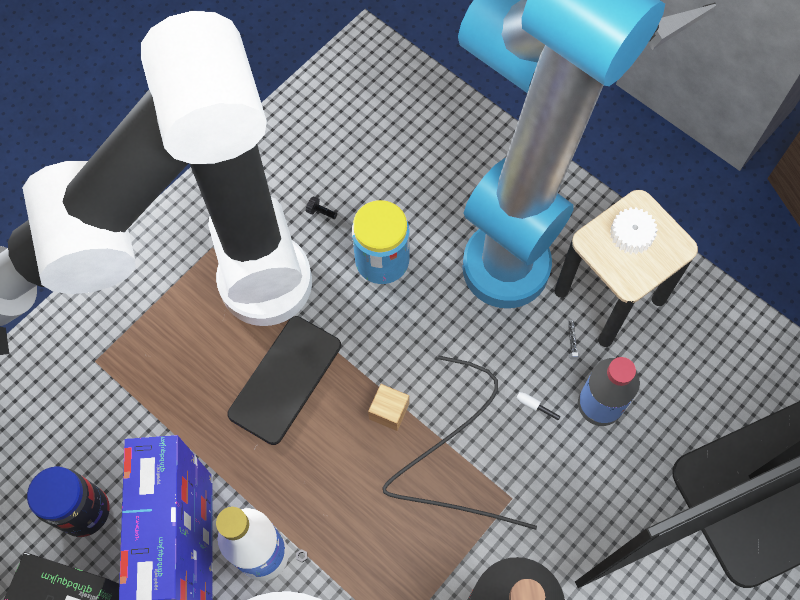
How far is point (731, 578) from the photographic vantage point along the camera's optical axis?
1.166 m

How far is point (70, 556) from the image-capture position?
119.0 centimetres

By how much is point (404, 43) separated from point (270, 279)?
47.2 centimetres

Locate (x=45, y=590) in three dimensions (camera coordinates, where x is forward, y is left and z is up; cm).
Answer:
(102.4, 36.4, -29.8)

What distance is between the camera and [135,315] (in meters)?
1.306

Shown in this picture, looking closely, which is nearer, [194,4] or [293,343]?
[293,343]

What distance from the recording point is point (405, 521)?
1202 millimetres

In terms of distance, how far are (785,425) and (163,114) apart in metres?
0.836

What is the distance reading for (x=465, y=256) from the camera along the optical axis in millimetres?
1297

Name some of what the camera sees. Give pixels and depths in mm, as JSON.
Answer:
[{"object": "bottle", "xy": [609, 391], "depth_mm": 1146}, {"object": "jar", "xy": [68, 501], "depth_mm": 1098}]

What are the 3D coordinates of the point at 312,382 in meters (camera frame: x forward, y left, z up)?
(1.260, 0.110, -0.104)

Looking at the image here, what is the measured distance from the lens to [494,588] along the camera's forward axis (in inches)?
36.16

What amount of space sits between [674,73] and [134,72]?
4.380ft

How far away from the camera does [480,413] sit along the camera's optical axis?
1.248 metres

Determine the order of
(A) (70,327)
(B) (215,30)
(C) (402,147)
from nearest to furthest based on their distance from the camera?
(B) (215,30), (A) (70,327), (C) (402,147)

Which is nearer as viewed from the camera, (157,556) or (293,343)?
(157,556)

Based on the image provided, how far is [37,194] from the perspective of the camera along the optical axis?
0.973 meters

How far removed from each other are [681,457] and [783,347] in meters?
0.207
